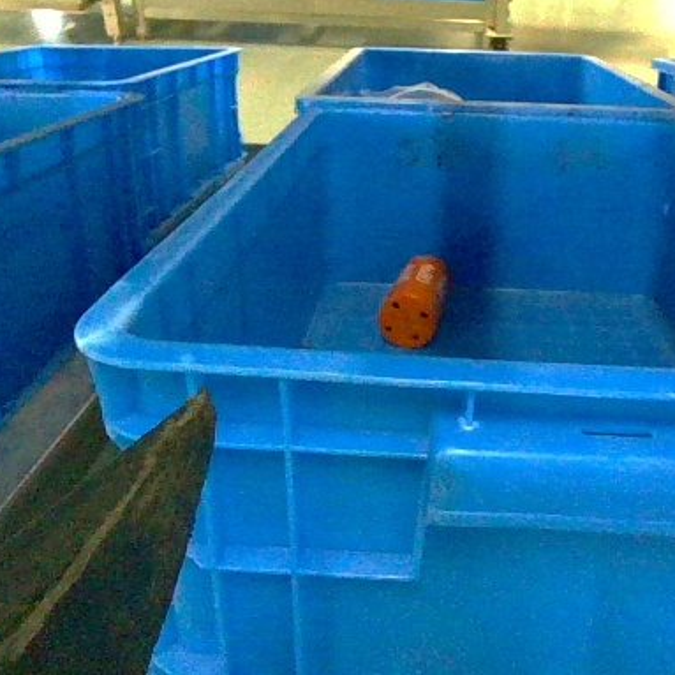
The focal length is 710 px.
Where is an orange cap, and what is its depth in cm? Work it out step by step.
Location: (415, 302)
Edges: (388, 292), (443, 311)
Apparent span = √((443 - 388)² + (311 - 292)²) = 58 px
Physical span ≈ 4.3 cm
Depth = focal length × physical span / apparent span = 710 × 4.3 / 58 = 52.6 cm
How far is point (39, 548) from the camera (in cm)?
6.9
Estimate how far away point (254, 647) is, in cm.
23.7
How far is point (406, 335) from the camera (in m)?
0.53
